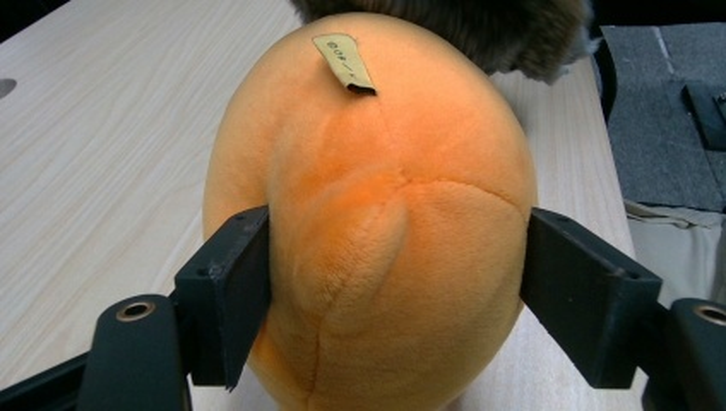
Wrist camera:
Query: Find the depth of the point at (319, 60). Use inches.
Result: Maybe 3.5 in.
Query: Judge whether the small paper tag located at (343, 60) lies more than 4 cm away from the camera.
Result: yes
